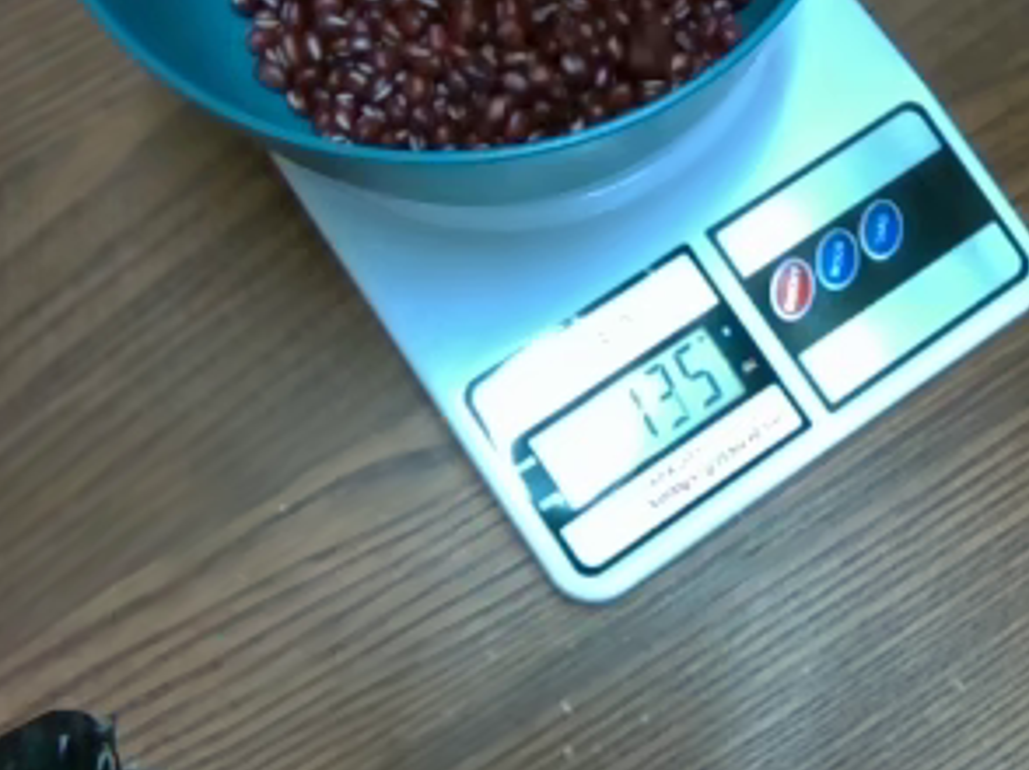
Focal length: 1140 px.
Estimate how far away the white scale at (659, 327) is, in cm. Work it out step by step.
Real size ≈ 15.1 cm
Edges: (431, 393), (912, 73)
Apparent size = √((912 - 431)² + (393 - 73)²) = 578 px
Depth = focal length · real size / apparent size = 1140 · 15.1 / 578 = 29.8 cm
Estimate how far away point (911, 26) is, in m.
0.330
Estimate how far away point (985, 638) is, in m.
0.288
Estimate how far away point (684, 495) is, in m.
0.278
